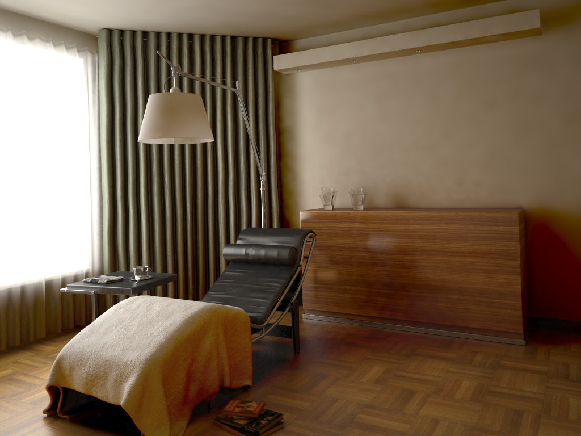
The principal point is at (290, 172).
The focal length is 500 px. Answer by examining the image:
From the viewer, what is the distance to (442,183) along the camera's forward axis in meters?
4.05

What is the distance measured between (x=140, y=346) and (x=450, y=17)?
10.8 ft

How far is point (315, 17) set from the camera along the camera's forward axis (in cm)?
407

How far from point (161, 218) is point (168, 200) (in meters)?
0.16

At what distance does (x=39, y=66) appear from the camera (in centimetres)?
382

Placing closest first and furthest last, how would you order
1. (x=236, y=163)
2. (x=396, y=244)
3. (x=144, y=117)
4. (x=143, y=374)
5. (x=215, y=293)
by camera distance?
(x=143, y=374) → (x=144, y=117) → (x=215, y=293) → (x=396, y=244) → (x=236, y=163)

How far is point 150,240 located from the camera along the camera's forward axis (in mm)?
4310

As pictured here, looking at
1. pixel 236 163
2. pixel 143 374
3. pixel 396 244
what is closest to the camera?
pixel 143 374

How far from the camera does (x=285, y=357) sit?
327cm

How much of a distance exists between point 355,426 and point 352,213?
72.8 inches

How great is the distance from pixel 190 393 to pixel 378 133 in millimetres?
2653

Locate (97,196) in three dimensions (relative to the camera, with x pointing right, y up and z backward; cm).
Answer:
(-163, -20, -423)

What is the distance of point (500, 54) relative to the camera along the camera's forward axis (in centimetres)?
383

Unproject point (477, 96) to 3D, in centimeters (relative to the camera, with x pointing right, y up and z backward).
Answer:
(146, 60, -392)

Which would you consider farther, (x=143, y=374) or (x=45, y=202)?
(x=45, y=202)

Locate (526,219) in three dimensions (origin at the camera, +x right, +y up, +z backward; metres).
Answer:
(1.76, -0.35, -3.74)

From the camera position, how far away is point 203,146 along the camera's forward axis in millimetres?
4524

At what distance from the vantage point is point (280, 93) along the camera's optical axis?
481cm

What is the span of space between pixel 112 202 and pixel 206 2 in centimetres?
182

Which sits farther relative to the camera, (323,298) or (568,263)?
(323,298)

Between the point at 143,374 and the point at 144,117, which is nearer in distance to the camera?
the point at 143,374

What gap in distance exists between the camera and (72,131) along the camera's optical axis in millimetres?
4060

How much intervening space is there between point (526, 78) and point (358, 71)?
136 cm
